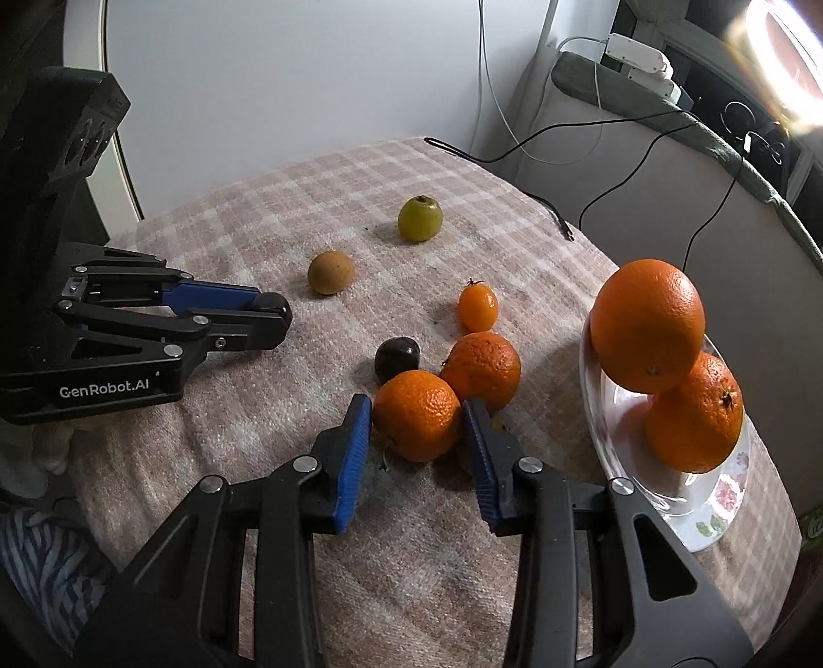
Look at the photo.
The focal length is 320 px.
<question>Let's figure out how wide the brown round fruit at <331, 273> is. A rough figure will do.</question>
<answer>about 29 mm</answer>
<question>If I'm looking through this camera, how far away is the brown round fruit at <331, 273>? A rough figure will do.</question>
<answer>about 177 mm</answer>
<question>Looking at this photo, is the small orange tomato-like fruit at <477, 308> or the dark plum-like fruit at <396, 359> farther from where the picture was taken?</question>
<answer>the small orange tomato-like fruit</answer>
